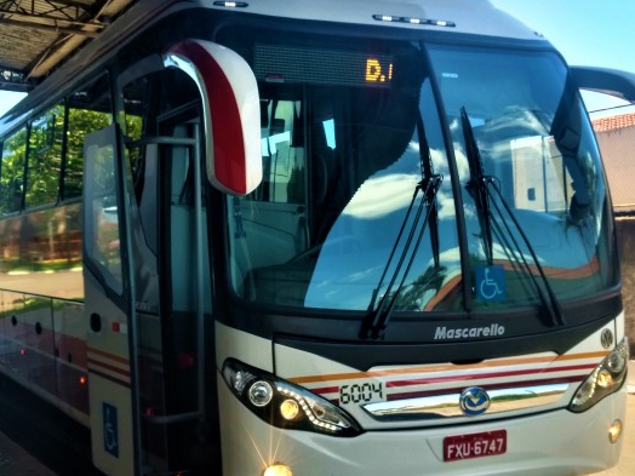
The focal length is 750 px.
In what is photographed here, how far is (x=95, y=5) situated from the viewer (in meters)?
17.1

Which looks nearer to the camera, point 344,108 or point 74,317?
point 344,108

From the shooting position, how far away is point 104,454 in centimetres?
469

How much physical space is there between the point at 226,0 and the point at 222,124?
104 centimetres

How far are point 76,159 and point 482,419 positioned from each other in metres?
3.72

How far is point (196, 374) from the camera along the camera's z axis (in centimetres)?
432

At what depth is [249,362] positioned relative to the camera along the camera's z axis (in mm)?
3643

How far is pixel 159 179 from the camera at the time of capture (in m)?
4.43

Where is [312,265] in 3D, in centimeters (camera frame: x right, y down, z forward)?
(-3, 14, 385)

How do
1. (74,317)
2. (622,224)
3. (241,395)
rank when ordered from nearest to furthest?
(241,395)
(74,317)
(622,224)

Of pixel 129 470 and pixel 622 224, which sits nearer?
pixel 129 470

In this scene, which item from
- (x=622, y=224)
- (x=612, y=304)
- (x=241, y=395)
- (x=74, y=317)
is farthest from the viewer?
(x=622, y=224)

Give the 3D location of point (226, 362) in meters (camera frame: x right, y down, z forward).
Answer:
(-0.46, 0.62, 3.73)

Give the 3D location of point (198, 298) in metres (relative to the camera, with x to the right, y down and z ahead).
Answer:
(-0.70, 0.36, 4.40)

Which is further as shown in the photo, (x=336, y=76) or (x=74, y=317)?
(x=74, y=317)

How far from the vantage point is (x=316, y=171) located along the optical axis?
4.06 meters

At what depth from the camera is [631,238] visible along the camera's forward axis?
35.1 ft

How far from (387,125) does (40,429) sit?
17.4 feet

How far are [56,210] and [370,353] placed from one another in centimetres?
365

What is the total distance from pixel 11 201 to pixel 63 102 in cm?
193

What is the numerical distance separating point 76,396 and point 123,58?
2.65 metres

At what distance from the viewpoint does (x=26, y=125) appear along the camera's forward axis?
297 inches

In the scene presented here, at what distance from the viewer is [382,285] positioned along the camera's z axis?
3.84 metres
